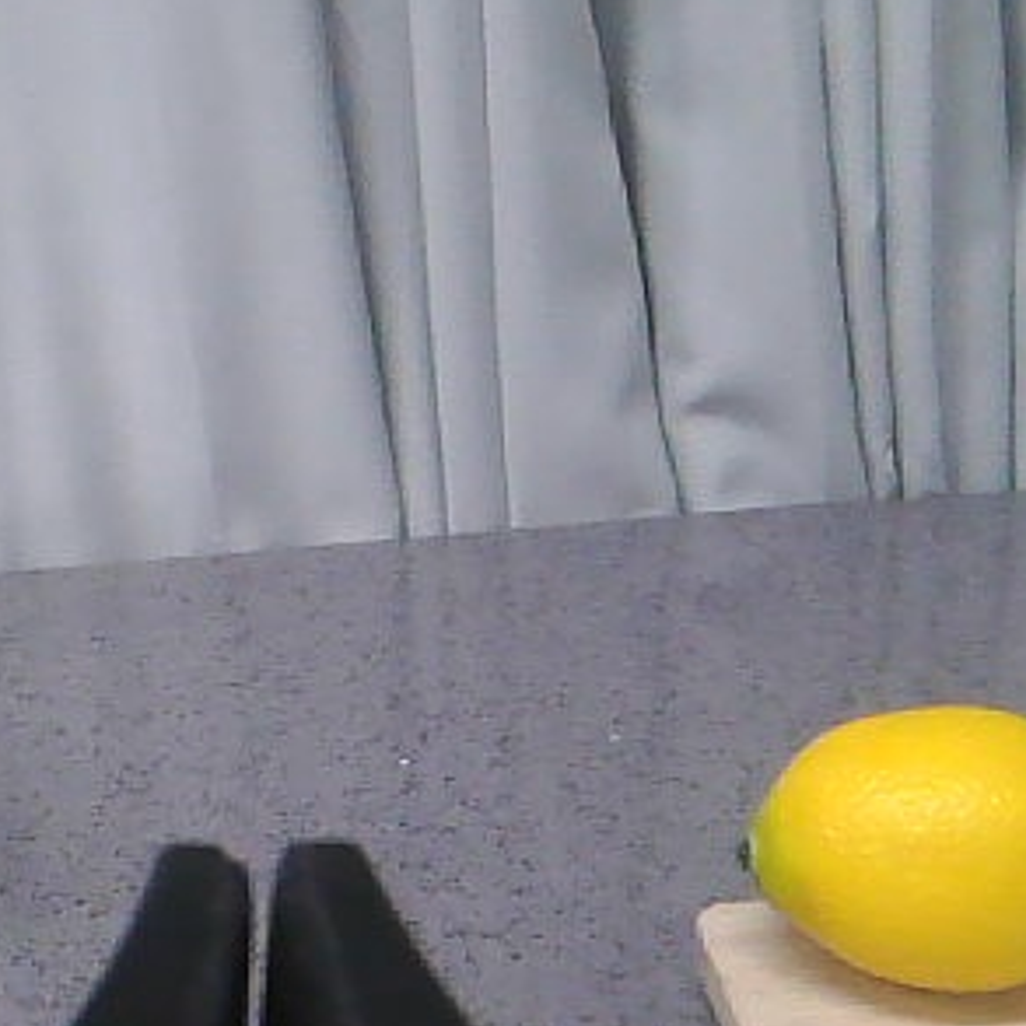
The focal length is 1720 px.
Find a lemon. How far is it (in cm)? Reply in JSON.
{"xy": [947, 845], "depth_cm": 38.7}
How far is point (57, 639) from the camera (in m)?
0.70
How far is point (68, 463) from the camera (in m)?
0.77
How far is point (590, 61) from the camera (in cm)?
70.4
